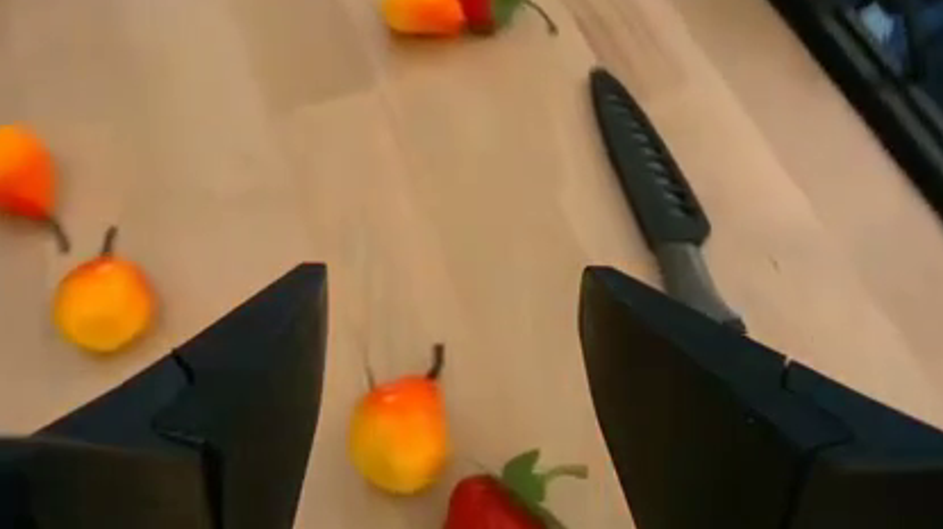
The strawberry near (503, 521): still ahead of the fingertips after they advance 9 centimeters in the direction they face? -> No.
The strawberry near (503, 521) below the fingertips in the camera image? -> Yes.
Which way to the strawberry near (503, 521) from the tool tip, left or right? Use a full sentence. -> With the gripper as reference, the strawberry near (503, 521) sits to the right.
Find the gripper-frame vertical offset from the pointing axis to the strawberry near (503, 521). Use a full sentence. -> The up/down offset of the strawberry near (503, 521) from the tool axis, in the gripper's frame, is 11.2 centimeters down.
